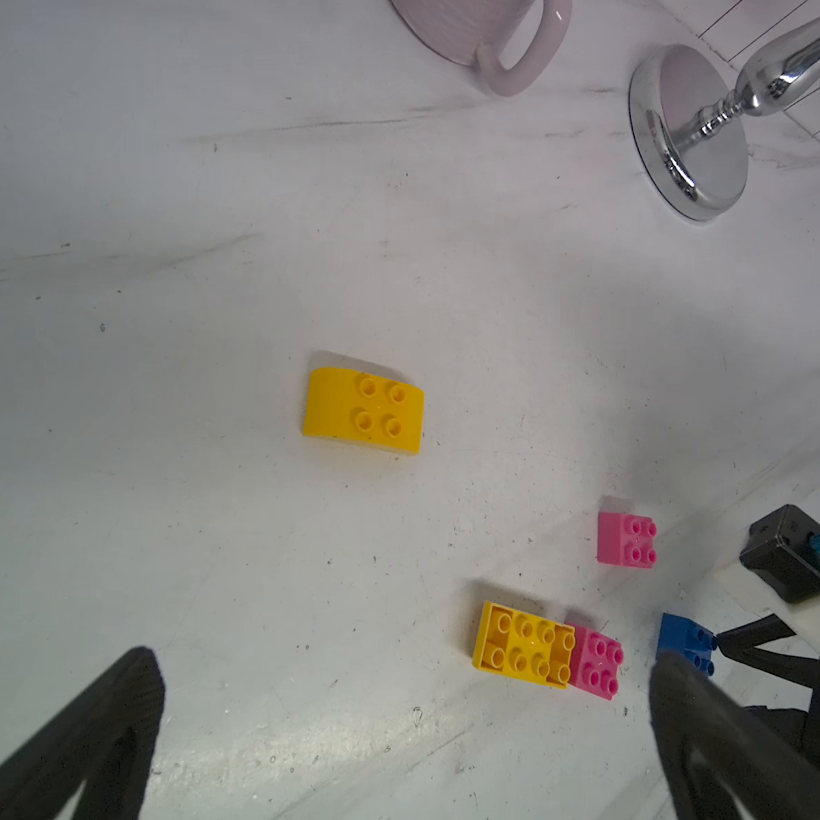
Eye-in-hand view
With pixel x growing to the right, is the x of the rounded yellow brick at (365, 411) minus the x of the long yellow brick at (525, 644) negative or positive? Negative
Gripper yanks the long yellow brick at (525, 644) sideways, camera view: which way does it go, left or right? Left
